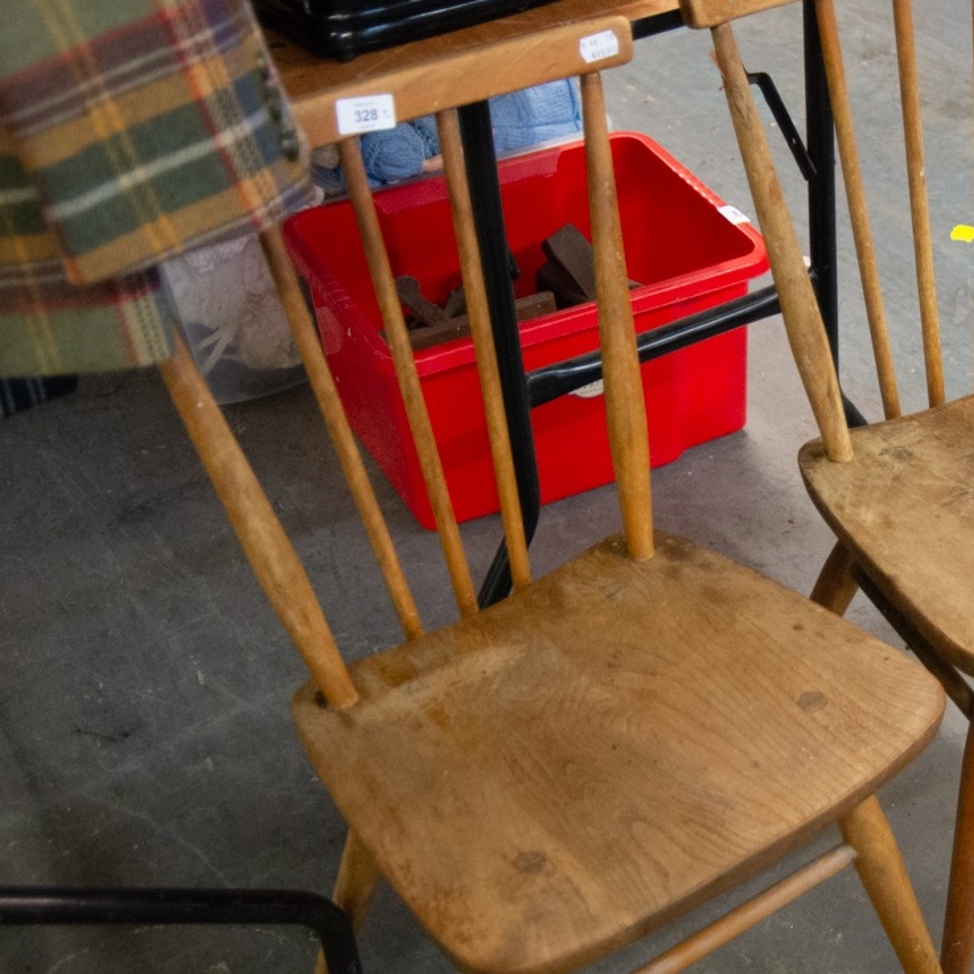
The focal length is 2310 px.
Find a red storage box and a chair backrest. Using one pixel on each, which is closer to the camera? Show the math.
Red storage box: at (535, 206), depth ~ 249.8 cm
Chair backrest: at (611, 308), depth ~ 166.7 cm
Compare the depths: 166.7 < 249.8
Answer: chair backrest
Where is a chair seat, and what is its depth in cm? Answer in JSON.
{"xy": [611, 752], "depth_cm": 159.3}
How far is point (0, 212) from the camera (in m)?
1.38
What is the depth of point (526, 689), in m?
1.65
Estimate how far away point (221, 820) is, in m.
2.06
